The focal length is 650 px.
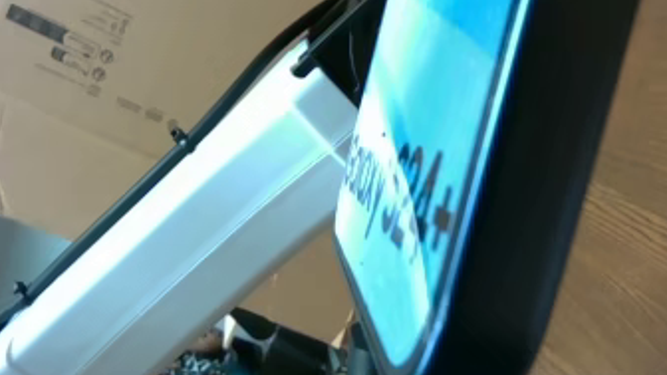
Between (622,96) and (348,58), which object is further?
(622,96)

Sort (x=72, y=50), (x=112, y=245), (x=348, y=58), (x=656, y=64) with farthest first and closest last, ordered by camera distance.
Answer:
(x=72, y=50), (x=656, y=64), (x=112, y=245), (x=348, y=58)

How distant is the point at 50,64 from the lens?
0.813 metres

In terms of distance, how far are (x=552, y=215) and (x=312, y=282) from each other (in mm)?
892

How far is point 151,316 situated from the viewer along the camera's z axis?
0.264 metres

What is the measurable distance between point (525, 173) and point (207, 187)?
21.6cm

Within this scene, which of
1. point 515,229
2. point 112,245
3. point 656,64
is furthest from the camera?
point 656,64

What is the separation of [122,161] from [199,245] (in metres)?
0.614

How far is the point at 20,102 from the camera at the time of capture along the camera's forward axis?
816 mm

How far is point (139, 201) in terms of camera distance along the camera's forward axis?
0.888 feet

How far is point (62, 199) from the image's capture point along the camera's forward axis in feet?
2.727

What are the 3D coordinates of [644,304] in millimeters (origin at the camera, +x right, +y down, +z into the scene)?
(266, 100, 526)

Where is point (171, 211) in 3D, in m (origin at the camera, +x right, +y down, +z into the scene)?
(-0.061, 0.009, 0.252)

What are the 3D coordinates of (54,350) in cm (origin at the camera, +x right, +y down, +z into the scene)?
(-11.1, 6.6, 26.6)

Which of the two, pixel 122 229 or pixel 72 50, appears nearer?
pixel 122 229

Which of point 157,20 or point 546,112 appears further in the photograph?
point 157,20

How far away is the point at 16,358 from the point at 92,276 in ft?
0.152

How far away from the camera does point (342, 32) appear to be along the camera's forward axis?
225 millimetres

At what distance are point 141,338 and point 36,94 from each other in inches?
25.19

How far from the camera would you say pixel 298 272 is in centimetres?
91.7

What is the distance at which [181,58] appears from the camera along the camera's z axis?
0.821 meters

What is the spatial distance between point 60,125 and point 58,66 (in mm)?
71

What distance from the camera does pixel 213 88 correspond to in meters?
0.825
